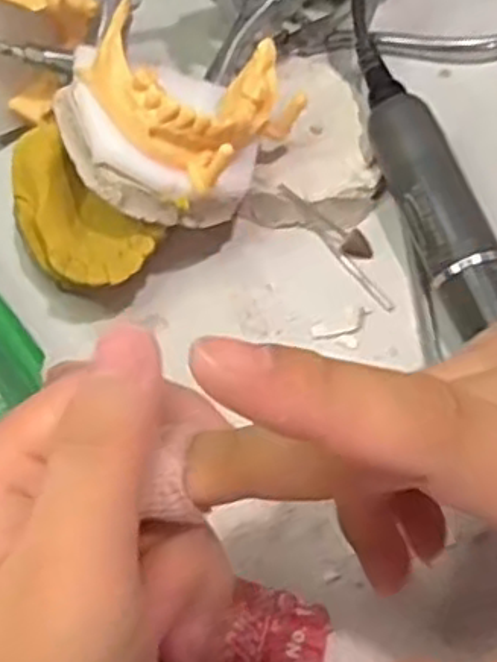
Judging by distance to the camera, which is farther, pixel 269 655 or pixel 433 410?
pixel 269 655

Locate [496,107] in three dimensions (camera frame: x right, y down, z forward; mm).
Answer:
(105, -95, 367)

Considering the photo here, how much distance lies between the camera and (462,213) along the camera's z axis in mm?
318

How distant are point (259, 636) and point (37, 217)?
0.524 feet

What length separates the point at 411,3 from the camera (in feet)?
1.280

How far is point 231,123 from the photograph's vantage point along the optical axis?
0.941ft

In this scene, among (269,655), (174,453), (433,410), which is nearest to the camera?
(433,410)

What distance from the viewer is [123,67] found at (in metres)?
0.291

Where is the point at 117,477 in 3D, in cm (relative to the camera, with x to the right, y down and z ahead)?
(-2.7, 3.0, 17.7)

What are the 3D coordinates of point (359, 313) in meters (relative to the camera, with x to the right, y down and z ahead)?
(0.041, -0.007, 0.323)

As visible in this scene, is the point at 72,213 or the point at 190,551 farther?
the point at 72,213

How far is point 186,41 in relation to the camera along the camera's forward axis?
388 mm

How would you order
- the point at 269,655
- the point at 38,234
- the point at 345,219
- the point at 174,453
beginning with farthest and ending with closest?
1. the point at 345,219
2. the point at 38,234
3. the point at 269,655
4. the point at 174,453

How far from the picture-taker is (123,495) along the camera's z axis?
0.580 feet

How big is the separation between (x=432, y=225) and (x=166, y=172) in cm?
9.8

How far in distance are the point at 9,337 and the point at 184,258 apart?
10.1cm

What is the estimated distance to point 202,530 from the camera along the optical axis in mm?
212

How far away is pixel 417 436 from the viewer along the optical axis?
0.157 meters

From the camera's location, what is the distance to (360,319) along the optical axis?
0.323m

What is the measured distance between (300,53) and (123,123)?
0.123m

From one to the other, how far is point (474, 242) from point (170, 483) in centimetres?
17.3

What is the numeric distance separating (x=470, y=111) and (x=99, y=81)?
162mm

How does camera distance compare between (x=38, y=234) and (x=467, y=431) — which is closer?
(x=467, y=431)
